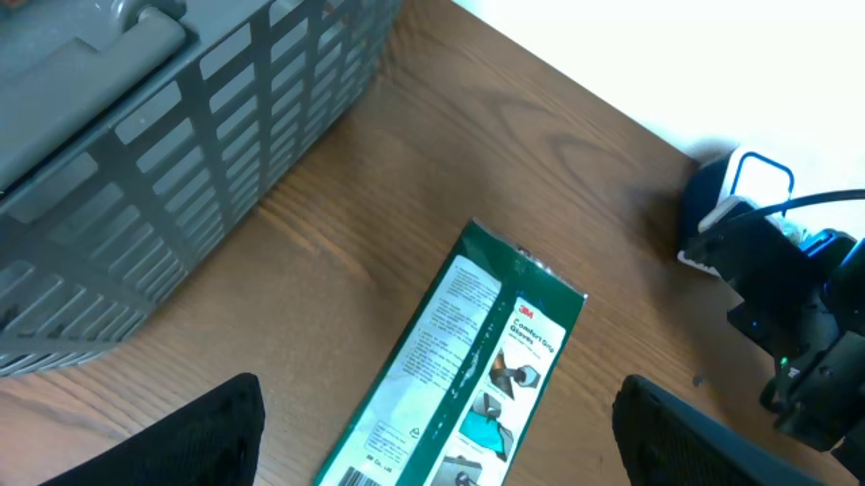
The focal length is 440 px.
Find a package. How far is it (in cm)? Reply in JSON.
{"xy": [434, 434], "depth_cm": 35.2}
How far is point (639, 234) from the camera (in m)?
0.497
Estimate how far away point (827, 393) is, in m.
0.248
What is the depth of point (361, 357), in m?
0.370
